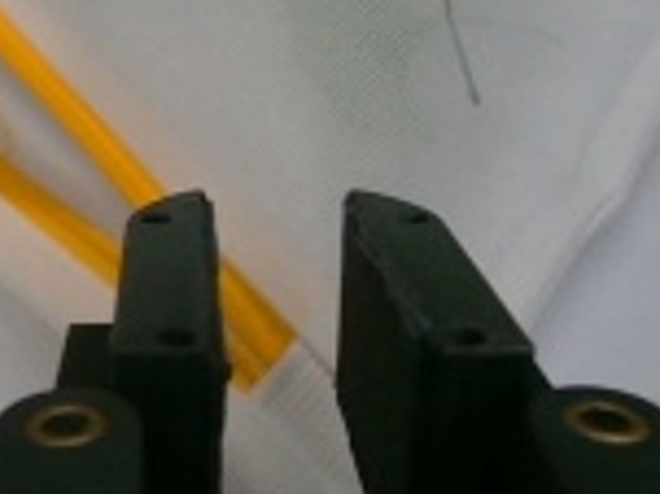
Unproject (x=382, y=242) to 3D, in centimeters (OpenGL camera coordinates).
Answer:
(0.5, 0.0, -9.4)

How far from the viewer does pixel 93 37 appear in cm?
15.1

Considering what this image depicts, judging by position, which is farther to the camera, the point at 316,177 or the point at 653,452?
the point at 316,177

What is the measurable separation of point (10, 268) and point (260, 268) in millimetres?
39

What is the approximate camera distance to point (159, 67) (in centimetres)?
15.4

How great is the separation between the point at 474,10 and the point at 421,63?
16 mm

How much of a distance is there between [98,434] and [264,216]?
8.9cm

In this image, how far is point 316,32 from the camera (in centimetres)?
16.4

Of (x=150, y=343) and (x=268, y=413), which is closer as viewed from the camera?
(x=150, y=343)

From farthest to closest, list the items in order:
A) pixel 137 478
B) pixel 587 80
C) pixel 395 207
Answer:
pixel 587 80
pixel 395 207
pixel 137 478

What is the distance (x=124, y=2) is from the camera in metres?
0.153

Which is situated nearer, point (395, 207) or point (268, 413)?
point (395, 207)

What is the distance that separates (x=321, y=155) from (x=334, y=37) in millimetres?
21

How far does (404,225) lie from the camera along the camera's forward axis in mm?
98

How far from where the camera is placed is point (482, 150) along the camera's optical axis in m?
0.175

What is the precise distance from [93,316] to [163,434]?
0.072 meters

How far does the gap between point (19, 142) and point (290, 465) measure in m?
0.068

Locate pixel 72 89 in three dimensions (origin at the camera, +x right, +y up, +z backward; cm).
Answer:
(-4.2, 2.5, -14.9)

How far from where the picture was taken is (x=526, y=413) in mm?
76

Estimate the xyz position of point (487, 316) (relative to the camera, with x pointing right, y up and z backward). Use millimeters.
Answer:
(13, -6, -83)

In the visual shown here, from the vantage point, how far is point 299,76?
0.161 meters

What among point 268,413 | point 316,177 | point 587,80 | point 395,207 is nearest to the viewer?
point 395,207

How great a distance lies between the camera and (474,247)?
0.554 ft
